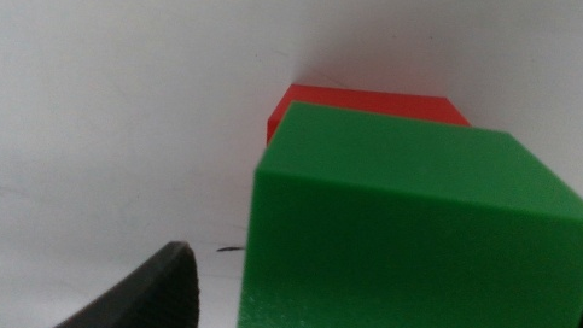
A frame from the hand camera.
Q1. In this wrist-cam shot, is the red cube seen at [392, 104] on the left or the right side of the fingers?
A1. Should be right.

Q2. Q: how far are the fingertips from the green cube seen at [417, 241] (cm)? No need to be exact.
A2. Roughly 5 centimetres.

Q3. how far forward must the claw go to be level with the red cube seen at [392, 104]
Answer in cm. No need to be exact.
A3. Something like 5 centimetres.

